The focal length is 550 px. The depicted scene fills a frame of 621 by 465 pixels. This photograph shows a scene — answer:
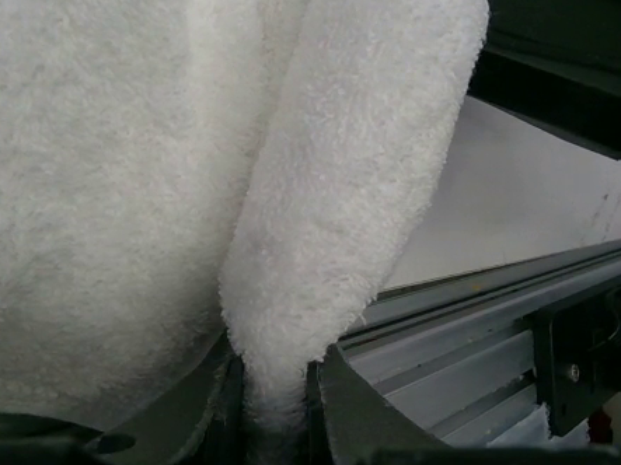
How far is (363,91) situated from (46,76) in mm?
70

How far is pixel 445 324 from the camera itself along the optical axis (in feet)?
0.775

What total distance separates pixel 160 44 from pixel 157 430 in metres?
0.092

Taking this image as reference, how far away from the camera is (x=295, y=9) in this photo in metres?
0.155

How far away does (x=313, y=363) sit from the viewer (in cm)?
11.4

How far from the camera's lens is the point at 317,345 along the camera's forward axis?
119 mm

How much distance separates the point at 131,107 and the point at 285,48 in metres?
0.049

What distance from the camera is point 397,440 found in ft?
0.249

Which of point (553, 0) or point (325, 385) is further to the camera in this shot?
point (553, 0)

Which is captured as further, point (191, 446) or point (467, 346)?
point (467, 346)

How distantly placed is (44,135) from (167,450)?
0.078 metres

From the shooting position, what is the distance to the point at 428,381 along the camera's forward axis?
0.741 ft

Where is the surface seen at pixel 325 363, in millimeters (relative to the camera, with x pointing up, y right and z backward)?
(-27, 3, -114)

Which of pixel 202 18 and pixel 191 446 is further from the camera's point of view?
pixel 202 18

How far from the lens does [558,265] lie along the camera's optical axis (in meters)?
0.316

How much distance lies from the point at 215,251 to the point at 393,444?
3.29 inches

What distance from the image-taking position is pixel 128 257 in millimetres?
131

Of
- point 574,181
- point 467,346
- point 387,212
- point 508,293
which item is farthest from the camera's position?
point 574,181

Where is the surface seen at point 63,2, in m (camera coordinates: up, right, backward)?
(0.049, -0.053, -0.118)

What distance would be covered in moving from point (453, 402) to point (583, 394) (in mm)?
119

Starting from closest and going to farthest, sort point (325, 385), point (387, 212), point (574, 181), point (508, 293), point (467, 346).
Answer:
1. point (325, 385)
2. point (387, 212)
3. point (467, 346)
4. point (508, 293)
5. point (574, 181)

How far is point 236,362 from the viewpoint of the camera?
0.116m

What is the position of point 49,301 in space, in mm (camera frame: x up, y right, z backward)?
(-16, -58, -121)
